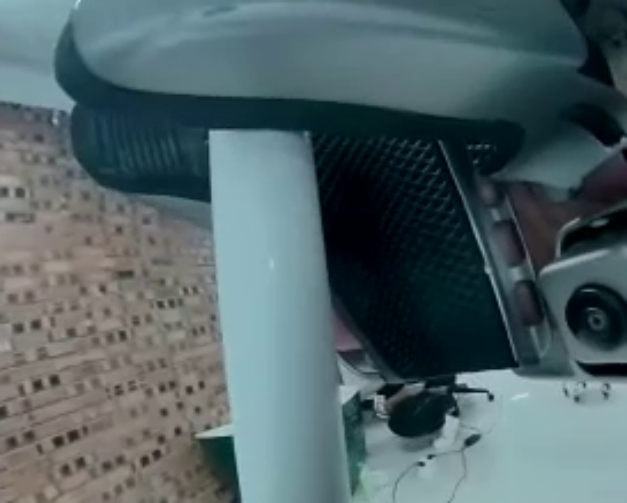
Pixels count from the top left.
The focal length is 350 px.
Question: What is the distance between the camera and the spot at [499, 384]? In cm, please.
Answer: Approximately 276.3 centimetres.

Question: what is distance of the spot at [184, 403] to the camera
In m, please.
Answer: Approximately 1.662 metres.

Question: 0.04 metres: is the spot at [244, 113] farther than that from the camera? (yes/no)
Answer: Yes.

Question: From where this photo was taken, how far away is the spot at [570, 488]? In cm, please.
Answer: Approximately 107.7 centimetres.

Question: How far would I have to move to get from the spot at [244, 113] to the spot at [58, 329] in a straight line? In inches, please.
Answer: Approximately 65.2 inches.

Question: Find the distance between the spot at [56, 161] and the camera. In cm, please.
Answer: Approximately 155.3 centimetres.

